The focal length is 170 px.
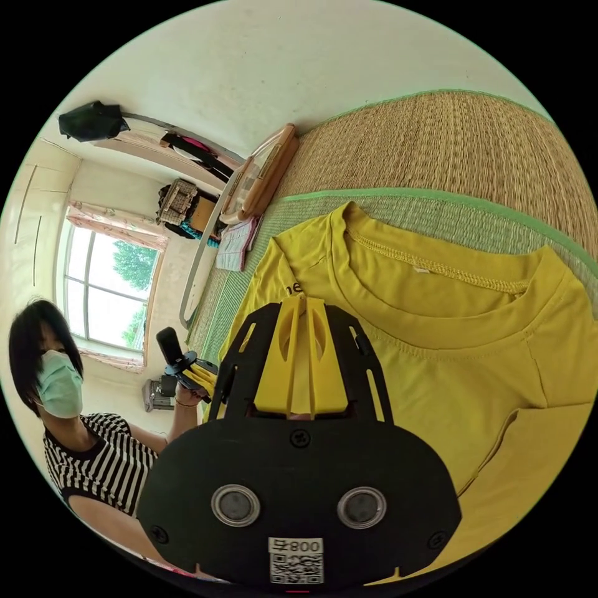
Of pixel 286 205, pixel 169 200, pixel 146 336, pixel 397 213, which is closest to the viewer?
pixel 397 213

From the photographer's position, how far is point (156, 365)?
10.789 feet

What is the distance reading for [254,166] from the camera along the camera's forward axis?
0.67 meters

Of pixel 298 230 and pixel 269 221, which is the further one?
pixel 269 221

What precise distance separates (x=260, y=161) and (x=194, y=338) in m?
1.04

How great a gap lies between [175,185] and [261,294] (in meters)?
2.62

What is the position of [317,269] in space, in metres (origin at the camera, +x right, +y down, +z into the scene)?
(0.031, -0.064, 0.320)

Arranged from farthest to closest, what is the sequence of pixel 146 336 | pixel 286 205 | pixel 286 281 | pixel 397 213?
1. pixel 146 336
2. pixel 286 205
3. pixel 286 281
4. pixel 397 213

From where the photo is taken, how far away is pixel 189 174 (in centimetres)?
151.9

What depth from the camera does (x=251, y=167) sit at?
27.79 inches

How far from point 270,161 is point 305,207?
0.30 m

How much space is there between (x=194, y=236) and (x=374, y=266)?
10.715 feet

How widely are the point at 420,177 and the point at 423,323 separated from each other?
229 millimetres

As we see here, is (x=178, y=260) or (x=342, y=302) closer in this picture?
(x=342, y=302)

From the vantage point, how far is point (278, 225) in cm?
48.5

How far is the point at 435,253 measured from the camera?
6.84 inches

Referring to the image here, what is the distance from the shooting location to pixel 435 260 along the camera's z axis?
0.17 m

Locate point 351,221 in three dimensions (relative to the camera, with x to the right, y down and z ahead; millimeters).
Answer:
(86, -143, 278)

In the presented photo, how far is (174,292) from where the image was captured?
302.2cm

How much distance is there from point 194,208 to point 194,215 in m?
0.10

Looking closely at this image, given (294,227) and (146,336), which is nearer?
(294,227)

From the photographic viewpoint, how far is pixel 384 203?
9.52 inches

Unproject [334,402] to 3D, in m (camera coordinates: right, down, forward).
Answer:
(0.013, 0.038, 0.061)
